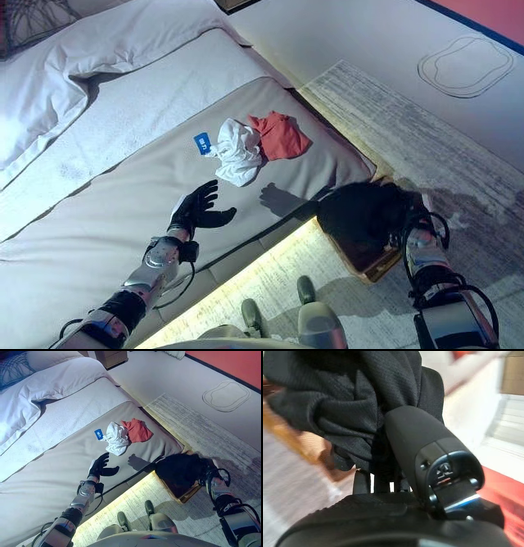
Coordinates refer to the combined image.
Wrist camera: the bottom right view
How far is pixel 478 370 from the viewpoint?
1.491 ft

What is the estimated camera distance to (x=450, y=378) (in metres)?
0.403

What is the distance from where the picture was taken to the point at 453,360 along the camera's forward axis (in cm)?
36.4

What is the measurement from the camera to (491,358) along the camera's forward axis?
17.43 inches

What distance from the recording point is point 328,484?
75.2 centimetres
